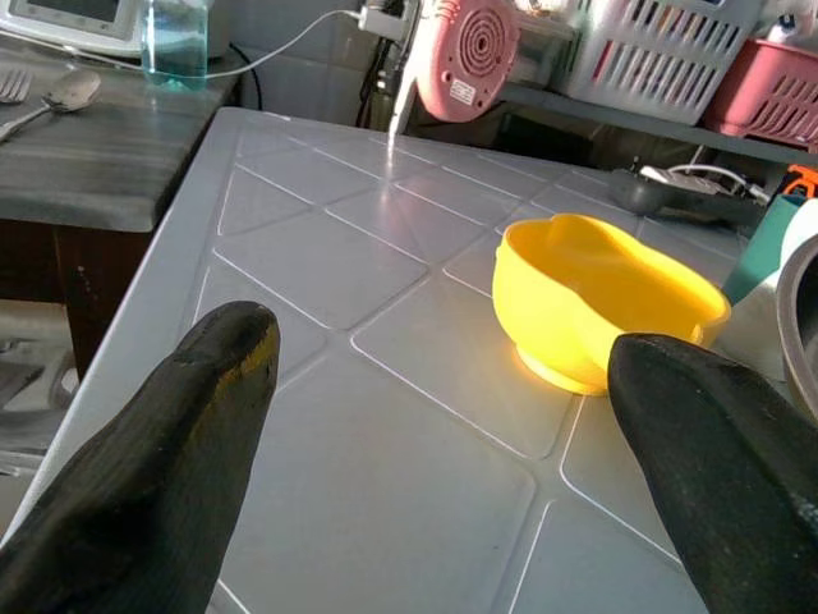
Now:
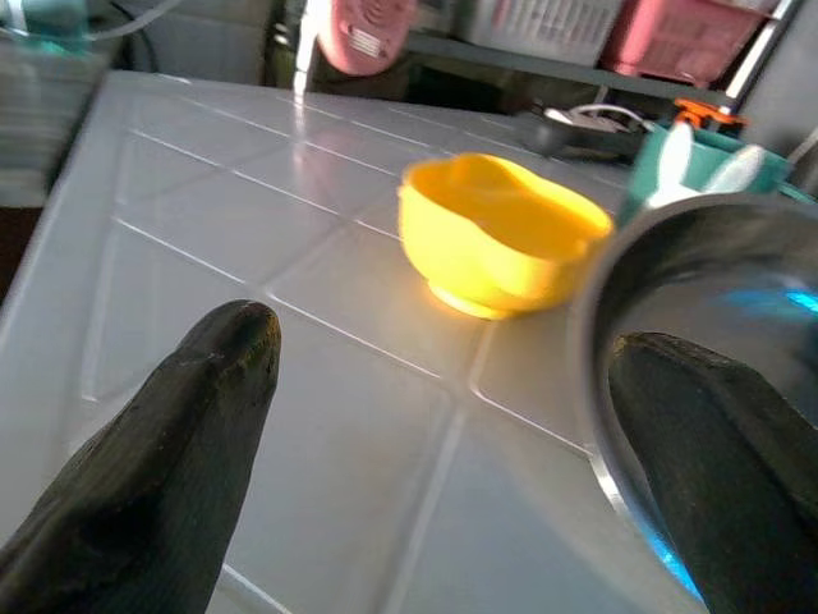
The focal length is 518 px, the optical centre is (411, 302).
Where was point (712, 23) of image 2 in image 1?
out of view
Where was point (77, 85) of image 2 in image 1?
[193, 119]
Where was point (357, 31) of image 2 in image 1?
[455, 80]
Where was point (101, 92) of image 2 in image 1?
[212, 127]
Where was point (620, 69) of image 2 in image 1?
[724, 129]
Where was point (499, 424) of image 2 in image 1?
[589, 520]
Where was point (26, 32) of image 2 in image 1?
[154, 70]
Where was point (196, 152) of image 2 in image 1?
[291, 189]
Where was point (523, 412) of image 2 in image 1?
[616, 509]
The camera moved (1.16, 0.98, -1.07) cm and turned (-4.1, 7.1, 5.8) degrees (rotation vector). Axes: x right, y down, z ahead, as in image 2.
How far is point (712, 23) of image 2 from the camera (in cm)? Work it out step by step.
Same point in image 1: out of view, so can't triangulate
Depth ~ 79.5 cm
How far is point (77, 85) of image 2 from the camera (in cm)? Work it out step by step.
Same point in image 1: (193, 119)
Lens distortion: small
Without the rotation = (193, 119) rotated by (4.1, -7.1, -5.8) degrees = (84, 91)
Disparity in x = 84 - 77 = 7 px, too small to triangulate
Depth ~ 46.9 cm
